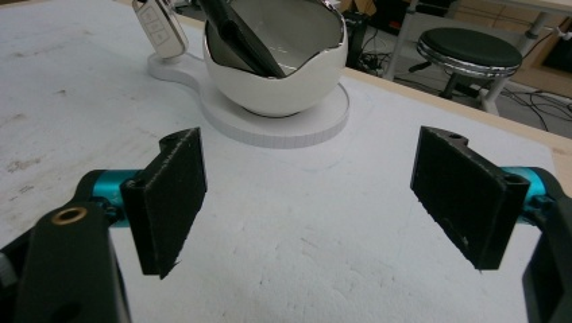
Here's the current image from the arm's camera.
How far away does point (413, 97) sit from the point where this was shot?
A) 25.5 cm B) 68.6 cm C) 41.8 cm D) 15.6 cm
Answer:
C
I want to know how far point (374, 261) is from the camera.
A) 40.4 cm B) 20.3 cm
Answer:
B
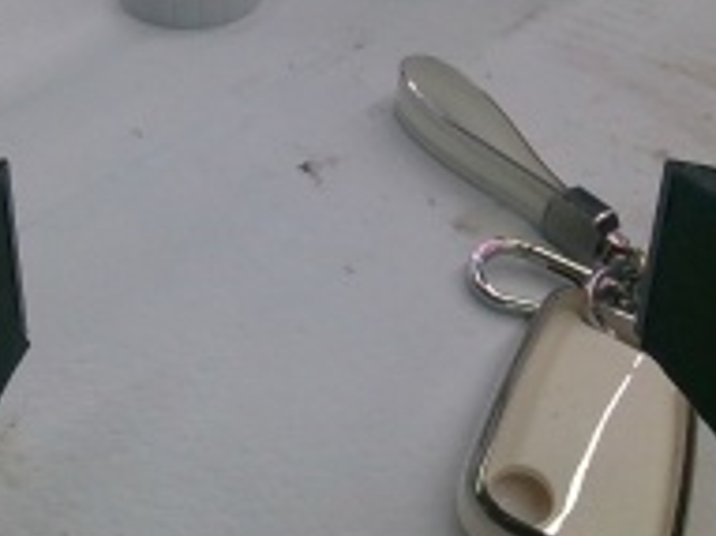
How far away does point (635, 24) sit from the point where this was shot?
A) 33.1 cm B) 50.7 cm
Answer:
A
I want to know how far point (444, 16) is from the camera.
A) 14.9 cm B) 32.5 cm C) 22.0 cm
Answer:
B
